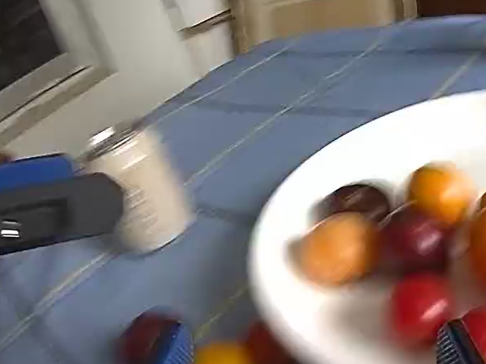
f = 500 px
Can the hand, opened 5 centimeters, get around the red fruit @ (419, 299)?
1: Yes
2: No

1

distance from camera to the dark purple fruit @ (415, 240)?
1: 23.1 centimeters
2: 50.4 centimeters
3: 10.6 centimeters

1

Distance, the dark purple fruit @ (415, 240) to the red fruit @ (419, 299)?
1: 5.9 centimeters
2: 2.3 centimeters
3: 3.7 centimeters

3

